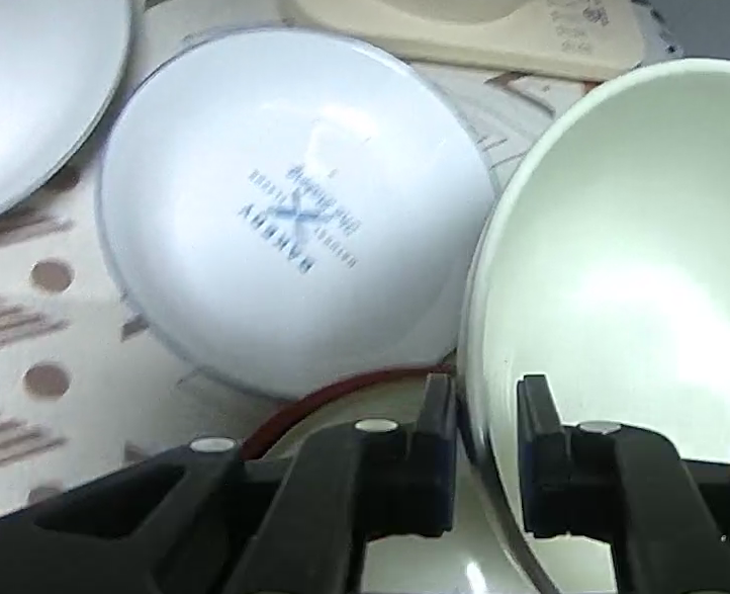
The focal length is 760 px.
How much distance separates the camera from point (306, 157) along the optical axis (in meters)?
0.34

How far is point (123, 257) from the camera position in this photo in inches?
10.88

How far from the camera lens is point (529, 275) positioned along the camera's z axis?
0.18m

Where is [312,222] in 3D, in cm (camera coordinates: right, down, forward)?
(-2.3, -3.2, 32.9)

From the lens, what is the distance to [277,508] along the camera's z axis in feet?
0.28

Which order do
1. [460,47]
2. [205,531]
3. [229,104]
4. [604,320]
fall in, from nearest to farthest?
[205,531] → [604,320] → [229,104] → [460,47]

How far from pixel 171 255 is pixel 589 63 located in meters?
0.25

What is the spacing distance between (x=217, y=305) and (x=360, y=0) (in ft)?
0.55

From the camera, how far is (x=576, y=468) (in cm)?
10.5

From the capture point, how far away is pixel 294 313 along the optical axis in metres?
0.31

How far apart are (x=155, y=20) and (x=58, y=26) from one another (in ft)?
0.16

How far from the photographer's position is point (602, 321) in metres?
0.20

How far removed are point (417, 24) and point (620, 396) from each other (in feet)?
0.78

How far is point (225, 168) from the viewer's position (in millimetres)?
325

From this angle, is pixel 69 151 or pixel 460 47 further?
pixel 460 47

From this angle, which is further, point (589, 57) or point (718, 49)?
point (718, 49)

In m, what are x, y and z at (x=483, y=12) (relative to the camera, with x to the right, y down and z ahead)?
(0.059, -0.146, 0.366)

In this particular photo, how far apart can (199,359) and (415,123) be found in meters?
0.15

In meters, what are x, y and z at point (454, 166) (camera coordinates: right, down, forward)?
(0.040, -0.059, 0.337)

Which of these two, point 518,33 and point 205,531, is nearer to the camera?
point 205,531

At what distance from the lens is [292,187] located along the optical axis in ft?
1.09

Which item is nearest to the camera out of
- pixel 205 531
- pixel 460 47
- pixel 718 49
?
pixel 205 531

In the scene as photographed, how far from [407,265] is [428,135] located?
0.06 metres
